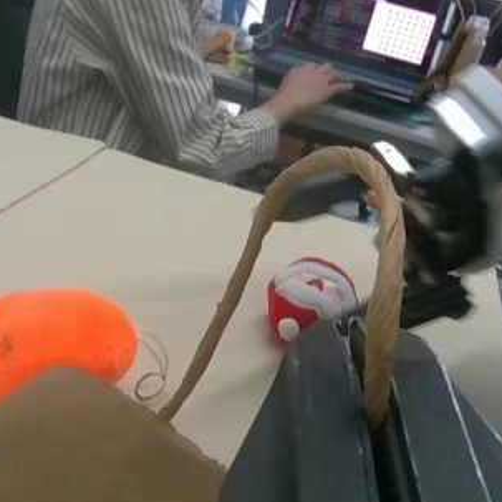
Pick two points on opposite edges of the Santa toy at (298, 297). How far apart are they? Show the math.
Physical size ~ 5.9 cm
Edges: (269, 313), (345, 274)
Apparent size = sqrt((345 - 269)**2 + (313 - 274)**2) = 85 px
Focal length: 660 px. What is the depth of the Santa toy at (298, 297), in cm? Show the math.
Depth = focal length * physical size / apparent size = 660 * 5.9 / 85 = 45.8 cm
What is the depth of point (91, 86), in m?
1.03
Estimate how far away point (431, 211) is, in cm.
31.7
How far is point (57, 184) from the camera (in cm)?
58.9
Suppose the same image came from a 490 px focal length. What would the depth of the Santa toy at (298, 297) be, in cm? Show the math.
Depth = focal length * physical size / apparent size = 490 * 5.9 / 85 = 34.0 cm
